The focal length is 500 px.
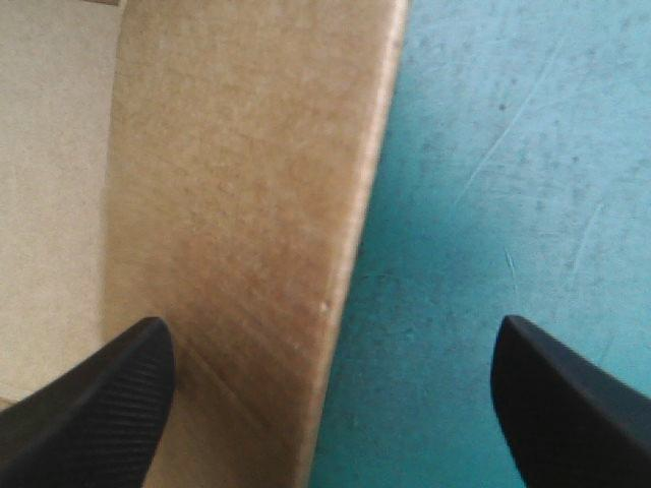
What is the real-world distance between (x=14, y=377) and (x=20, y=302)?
0.04m

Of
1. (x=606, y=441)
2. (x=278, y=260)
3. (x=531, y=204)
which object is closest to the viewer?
(x=606, y=441)

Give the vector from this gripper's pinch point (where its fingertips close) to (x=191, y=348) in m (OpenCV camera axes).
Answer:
(-0.034, -0.001, 0.001)

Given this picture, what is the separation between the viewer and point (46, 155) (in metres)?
0.21

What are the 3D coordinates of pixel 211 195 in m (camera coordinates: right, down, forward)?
(-0.027, -0.006, 0.119)

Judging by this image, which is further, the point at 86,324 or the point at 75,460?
the point at 86,324

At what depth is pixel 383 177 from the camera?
193 millimetres

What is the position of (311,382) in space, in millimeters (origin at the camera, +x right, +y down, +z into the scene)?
(-2, 29, 91)

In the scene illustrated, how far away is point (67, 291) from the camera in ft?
0.70

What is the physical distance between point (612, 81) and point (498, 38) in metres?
0.04

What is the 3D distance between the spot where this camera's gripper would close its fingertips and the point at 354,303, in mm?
80

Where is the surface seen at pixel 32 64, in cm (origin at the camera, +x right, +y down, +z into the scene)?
(-11.8, -6.3, 20.4)

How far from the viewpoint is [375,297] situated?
199 millimetres

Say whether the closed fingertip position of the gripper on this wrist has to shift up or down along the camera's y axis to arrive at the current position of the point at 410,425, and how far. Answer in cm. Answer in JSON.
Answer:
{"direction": "down", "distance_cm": 5.1}

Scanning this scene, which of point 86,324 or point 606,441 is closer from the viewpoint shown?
point 606,441

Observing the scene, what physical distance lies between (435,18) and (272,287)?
0.13 m

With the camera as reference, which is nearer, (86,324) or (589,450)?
(589,450)

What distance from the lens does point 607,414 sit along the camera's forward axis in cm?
7.8

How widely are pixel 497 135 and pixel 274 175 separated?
114 mm

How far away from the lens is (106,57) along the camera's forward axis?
19.9 cm

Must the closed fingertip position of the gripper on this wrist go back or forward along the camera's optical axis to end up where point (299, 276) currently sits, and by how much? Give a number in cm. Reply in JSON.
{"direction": "back", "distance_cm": 2.9}

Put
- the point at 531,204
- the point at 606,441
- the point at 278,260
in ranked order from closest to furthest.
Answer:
the point at 606,441 → the point at 278,260 → the point at 531,204

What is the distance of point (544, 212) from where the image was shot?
0.18m

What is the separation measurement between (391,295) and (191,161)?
103 mm

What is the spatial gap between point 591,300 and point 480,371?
0.159 feet

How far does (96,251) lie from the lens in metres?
0.21

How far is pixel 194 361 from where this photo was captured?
4.83 inches
